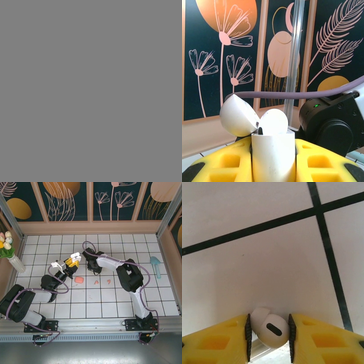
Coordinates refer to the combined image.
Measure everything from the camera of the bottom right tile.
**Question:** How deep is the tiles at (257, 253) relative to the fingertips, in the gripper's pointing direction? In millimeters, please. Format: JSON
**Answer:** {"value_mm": 14}

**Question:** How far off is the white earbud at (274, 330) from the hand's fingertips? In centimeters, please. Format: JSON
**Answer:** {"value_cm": 0.9}

